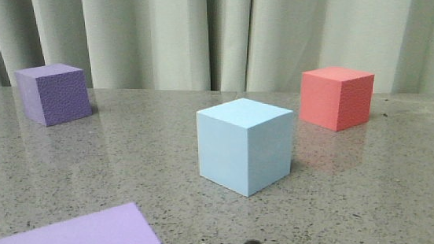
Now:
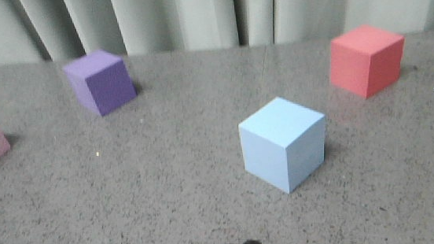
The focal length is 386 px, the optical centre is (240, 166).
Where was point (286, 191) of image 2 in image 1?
[244, 194]
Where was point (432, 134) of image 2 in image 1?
[407, 159]
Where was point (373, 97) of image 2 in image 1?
[343, 131]
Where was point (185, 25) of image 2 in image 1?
[158, 66]
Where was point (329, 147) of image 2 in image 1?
[296, 163]
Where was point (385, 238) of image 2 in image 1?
[360, 242]
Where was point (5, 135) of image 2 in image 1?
out of view
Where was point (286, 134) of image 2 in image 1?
[249, 121]
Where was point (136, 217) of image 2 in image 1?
[53, 208]
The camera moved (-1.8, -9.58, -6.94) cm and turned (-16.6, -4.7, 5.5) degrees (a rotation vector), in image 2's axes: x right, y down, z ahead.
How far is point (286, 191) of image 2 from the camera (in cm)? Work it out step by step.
In image 1: (244, 194)
Lens distortion: small
Without the rotation = (244, 194) rotated by (16.6, 4.7, -5.5) degrees = (274, 79)
Disparity in y = 79 - 191 = -112 px
Pixels from centre = 79 - 166 = -87 px
Depth = (focal length * move down - pixels from centre * move ahead) / disparity = (386 * (-9.58) - (-87) * (-6.94)) / (-112) = (-3697.88 - 603.78) / (-112) = -4301.66 / (-112) = 38.4 cm
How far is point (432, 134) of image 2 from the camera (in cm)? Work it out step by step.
In image 1: (407, 159)
Lens distortion: small
Without the rotation = (407, 159) rotated by (16.6, 4.7, -5.5) degrees = (450, 21)
Disparity in y = 21 - 134 = -113 px
Pixels from centre = 21 - 166 = -145 px
Depth = (focal length * move down - pixels from centre * move ahead) / disparity = (386 * (-9.58) - (-145) * (-6.94)) / (-113) = (-3697.88 - 1006.3) / (-113) = -4704.18 / (-113) = 41.6 cm
